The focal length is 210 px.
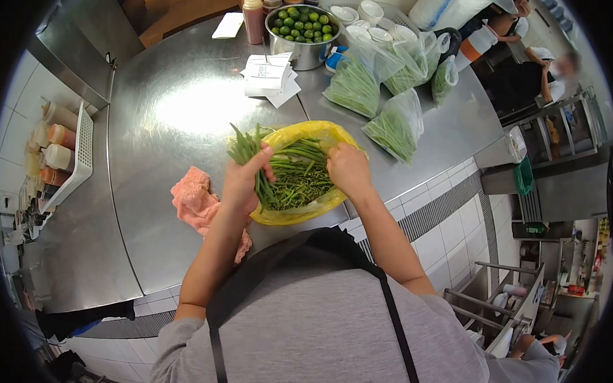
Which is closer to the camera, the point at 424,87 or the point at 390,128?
the point at 390,128

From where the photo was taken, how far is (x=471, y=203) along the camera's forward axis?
1.586m

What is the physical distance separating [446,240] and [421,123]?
1.494 metres

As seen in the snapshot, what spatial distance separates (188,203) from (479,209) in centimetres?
240.4

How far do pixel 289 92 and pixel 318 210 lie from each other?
27.7 centimetres

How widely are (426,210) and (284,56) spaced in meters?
1.585

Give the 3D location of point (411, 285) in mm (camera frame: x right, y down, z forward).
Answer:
(189, 170, 308)

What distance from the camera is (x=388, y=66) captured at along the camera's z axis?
15.67 inches

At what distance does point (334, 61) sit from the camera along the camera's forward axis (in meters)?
0.438

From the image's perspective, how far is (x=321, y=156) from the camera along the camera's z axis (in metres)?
0.436

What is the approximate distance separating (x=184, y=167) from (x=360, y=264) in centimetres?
40.2

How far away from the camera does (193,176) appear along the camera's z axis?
379 millimetres

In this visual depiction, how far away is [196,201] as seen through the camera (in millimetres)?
367

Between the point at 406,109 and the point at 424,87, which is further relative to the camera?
the point at 424,87

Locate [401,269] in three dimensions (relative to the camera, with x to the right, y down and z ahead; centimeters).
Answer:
(16.4, 13.5, 31.0)

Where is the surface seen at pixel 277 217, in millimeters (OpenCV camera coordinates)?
(-52, 47, 368)

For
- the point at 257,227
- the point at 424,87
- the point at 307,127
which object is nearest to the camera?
the point at 307,127

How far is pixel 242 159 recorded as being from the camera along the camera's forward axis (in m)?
0.283

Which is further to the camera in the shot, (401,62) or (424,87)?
(424,87)

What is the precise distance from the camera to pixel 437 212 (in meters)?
1.515

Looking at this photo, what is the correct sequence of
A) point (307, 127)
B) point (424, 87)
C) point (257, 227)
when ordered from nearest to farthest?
point (307, 127) < point (257, 227) < point (424, 87)

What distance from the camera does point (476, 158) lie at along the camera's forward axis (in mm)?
1700

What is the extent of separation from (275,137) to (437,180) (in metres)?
1.658
